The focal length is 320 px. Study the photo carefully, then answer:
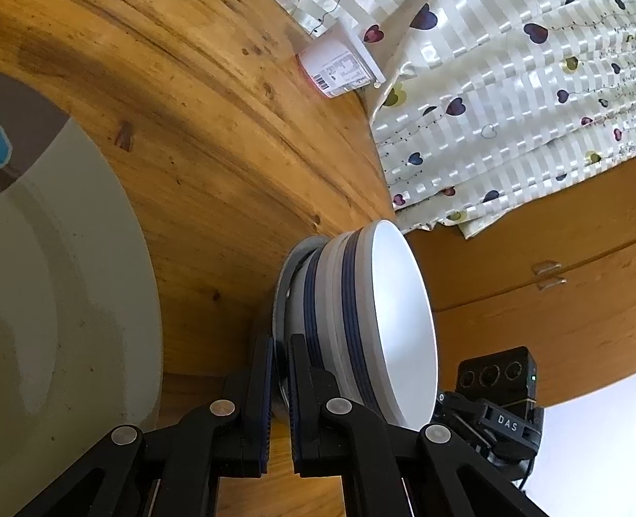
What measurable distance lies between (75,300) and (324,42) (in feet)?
1.417

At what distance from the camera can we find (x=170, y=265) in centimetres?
13.6

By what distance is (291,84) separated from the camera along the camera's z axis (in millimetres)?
334

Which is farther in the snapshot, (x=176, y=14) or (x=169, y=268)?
(x=176, y=14)

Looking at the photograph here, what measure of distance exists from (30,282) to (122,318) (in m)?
0.031

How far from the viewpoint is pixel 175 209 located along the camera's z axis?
0.147m

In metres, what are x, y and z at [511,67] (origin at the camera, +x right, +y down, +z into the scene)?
(0.465, -0.434, 0.535)

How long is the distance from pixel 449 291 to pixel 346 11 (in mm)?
898

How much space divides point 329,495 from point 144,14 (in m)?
0.375

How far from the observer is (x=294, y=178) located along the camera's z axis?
26.3 centimetres

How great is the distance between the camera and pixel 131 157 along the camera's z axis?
130mm

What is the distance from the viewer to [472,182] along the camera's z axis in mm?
927

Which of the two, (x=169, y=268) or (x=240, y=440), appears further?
(x=169, y=268)

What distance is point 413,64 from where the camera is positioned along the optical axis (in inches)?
21.01

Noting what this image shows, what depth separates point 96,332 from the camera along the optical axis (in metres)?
0.073

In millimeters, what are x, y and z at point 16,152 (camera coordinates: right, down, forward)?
(-90, -34, 59)

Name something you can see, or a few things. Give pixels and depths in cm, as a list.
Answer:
- wooden table [203,124]: 18.3 cm
- heart-patterned curtain [512,72]: 54.2 cm

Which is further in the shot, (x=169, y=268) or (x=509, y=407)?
(x=509, y=407)
